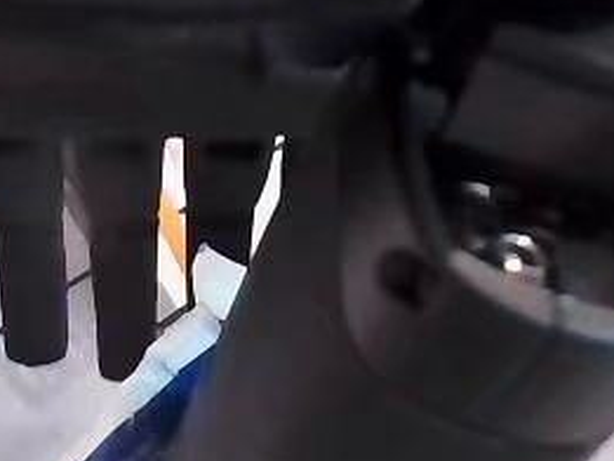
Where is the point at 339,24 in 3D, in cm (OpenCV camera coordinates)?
(0.2, -1.5, 5.7)

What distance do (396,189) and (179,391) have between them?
2.78 inches

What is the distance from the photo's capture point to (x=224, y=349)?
70 mm

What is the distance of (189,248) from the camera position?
140 mm

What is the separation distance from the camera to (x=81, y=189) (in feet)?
0.40

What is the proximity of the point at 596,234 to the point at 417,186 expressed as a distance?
0.67 inches

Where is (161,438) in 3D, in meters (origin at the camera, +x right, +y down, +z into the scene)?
(-0.024, 0.035, 0.113)

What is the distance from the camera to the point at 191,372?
0.11m

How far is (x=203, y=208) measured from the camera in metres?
0.13

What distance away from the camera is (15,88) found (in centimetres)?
6.4

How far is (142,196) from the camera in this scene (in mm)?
125

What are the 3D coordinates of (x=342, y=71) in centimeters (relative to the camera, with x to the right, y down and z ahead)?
(0.3, -1.3, 6.3)

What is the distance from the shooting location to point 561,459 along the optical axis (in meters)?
0.06

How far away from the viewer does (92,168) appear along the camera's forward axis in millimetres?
117
